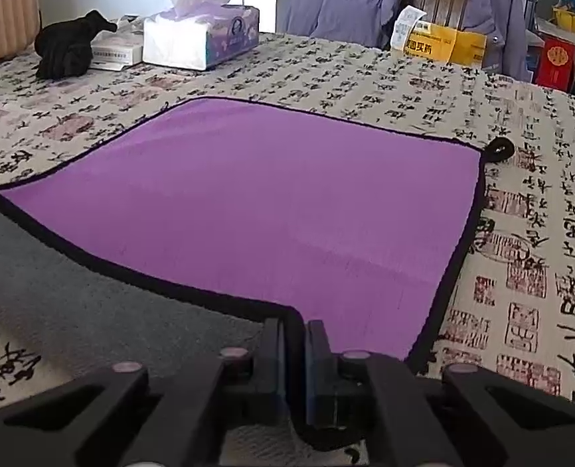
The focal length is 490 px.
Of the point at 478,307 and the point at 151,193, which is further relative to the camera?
the point at 151,193

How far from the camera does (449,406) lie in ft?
0.26

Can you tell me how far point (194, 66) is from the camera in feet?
1.85

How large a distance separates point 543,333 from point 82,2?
4034 mm

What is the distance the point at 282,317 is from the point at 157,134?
0.29 meters

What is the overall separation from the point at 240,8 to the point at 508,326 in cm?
53.3

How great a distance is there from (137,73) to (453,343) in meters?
0.49

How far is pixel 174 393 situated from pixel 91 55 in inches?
23.80

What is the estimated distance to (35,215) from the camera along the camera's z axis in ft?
0.98

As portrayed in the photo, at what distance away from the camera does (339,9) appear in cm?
104.2

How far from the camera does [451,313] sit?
245 millimetres

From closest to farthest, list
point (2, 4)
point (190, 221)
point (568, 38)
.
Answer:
1. point (190, 221)
2. point (2, 4)
3. point (568, 38)

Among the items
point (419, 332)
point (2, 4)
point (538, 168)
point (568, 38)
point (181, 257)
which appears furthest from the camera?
point (568, 38)

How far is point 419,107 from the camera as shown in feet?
1.62

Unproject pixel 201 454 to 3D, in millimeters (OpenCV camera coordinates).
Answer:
(-13, 33, 67)

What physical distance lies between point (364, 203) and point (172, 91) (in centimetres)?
28.8

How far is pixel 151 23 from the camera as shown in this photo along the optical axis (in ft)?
1.83

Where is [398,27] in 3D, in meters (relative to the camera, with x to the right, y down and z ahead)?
(0.214, -0.396, 0.877)

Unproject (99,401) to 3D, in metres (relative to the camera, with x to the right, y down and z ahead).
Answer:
(-0.030, 0.027, 0.073)

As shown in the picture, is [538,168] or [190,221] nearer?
[190,221]

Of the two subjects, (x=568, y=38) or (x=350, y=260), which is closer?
(x=350, y=260)

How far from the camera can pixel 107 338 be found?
16.7 centimetres

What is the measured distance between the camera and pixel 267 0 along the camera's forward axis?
2.78m
